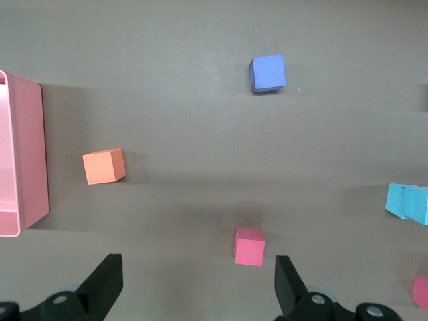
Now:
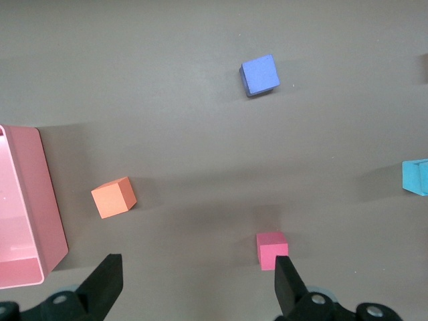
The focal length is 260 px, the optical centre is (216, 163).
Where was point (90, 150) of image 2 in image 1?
[89, 115]
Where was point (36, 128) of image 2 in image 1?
[39, 84]
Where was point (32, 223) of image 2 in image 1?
[18, 176]
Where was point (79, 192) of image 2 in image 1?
[70, 155]
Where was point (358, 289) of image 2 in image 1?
hidden
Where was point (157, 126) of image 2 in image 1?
[159, 104]
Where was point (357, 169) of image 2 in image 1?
[345, 182]
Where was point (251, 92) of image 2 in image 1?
[257, 88]
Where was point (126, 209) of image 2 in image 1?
[113, 180]
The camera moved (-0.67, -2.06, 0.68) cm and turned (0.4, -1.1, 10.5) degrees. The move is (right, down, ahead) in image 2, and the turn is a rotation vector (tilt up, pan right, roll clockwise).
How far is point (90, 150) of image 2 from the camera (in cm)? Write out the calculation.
In image 1: (89, 115)
Lens distortion: small
Corrected for the turn = (89, 115) rotated by (-0.4, 1.1, -10.5) degrees = (89, 141)
Parallax in y = 141 − 150 = -9 px, too small to triangulate
Depth by eye ≈ 57.1 cm
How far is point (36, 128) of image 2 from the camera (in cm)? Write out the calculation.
In image 1: (39, 84)
Lens distortion: small
Corrected for the turn = (39, 84) rotated by (-0.4, 1.1, -10.5) degrees = (35, 120)
Parallax in y = 120 − 128 = -8 px, too small to triangulate
Depth by eye ≈ 56.2 cm
